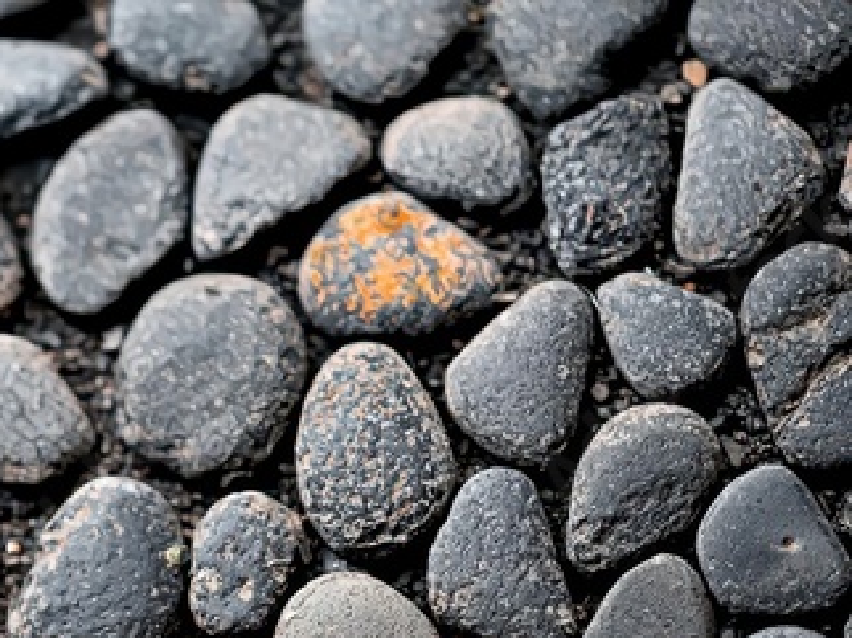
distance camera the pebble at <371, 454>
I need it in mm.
about 668 mm
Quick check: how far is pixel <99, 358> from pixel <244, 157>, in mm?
about 67 mm
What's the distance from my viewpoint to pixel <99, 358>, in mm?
about 707 mm
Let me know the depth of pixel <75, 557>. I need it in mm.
about 671 mm
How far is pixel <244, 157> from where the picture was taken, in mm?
about 701 mm
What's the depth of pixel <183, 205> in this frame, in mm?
about 704 mm
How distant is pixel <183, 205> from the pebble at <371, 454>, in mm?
about 91 mm
